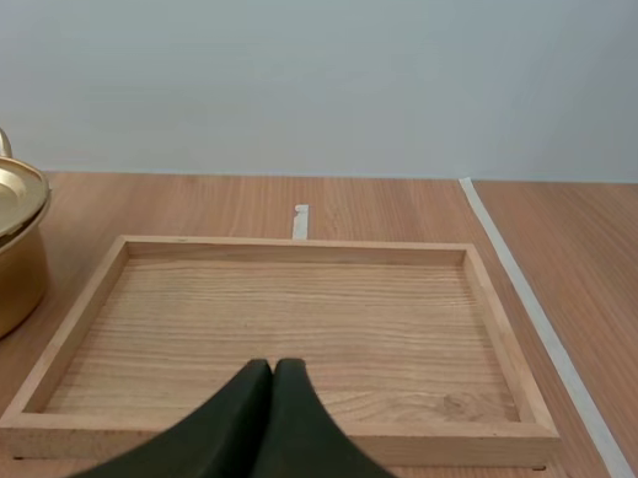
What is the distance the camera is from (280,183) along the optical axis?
1.530 feet

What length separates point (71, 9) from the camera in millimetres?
398

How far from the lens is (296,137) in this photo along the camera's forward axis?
45.8 cm

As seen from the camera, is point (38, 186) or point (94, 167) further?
point (94, 167)

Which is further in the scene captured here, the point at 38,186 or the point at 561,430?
the point at 38,186

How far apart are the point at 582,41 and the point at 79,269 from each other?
450 mm

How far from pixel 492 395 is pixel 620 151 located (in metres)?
0.339

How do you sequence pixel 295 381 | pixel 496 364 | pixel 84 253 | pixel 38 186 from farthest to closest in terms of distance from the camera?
pixel 84 253 > pixel 38 186 > pixel 496 364 > pixel 295 381

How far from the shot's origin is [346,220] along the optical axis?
412 mm

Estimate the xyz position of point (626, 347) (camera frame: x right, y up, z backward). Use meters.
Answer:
(0.194, -0.068, -0.292)

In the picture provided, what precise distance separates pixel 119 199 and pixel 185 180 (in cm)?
6.4

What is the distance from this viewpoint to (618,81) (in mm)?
426

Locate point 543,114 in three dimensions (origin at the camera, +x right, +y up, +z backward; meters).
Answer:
(0.211, 0.117, -0.443)

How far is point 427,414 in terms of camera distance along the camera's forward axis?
0.242 meters

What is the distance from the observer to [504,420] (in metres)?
0.239

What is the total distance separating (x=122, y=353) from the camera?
273 millimetres

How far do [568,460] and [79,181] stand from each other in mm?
457

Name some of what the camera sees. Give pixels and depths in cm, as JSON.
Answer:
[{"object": "wooden tray", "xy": [80, 321], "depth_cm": 27.6}]
